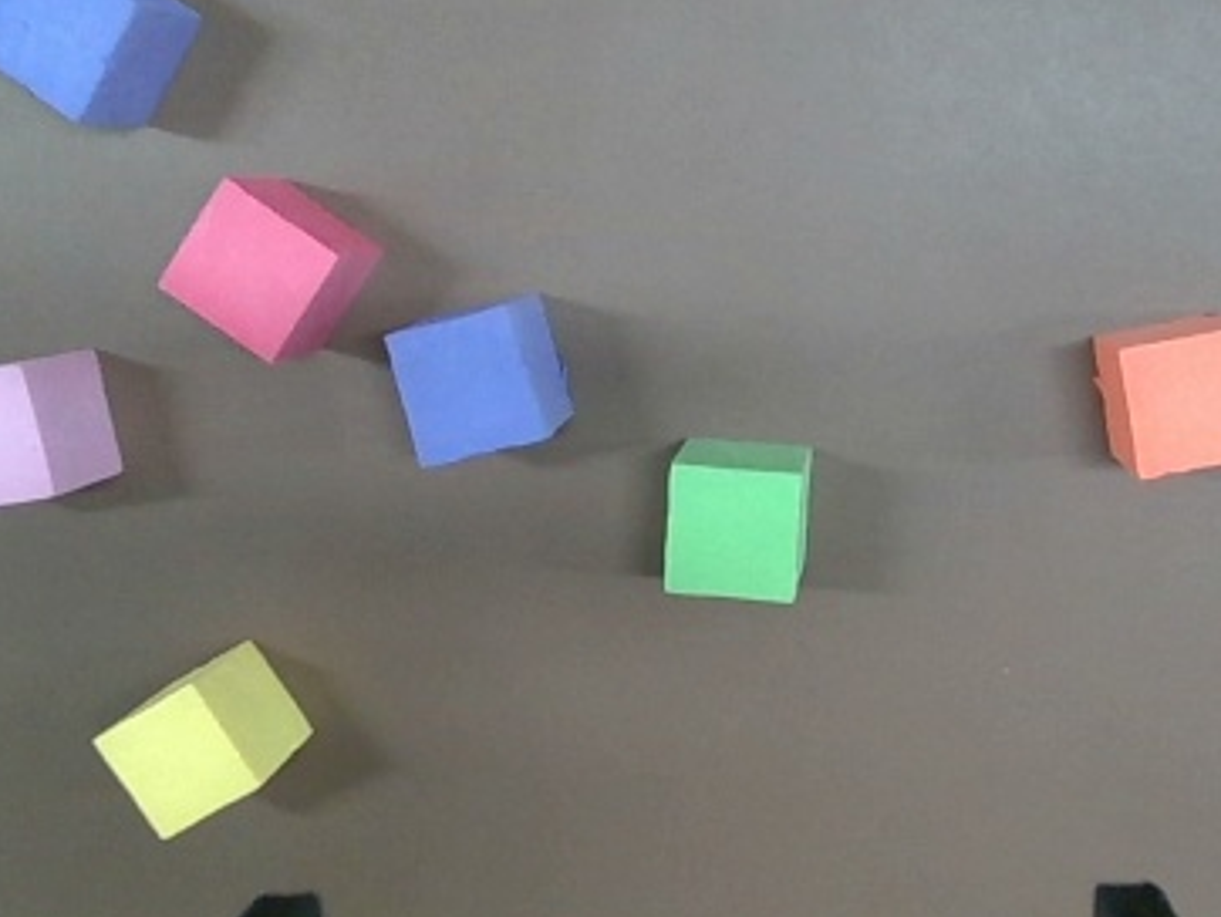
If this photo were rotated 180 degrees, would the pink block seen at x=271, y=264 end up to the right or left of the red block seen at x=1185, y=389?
right
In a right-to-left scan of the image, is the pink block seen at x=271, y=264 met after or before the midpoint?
after
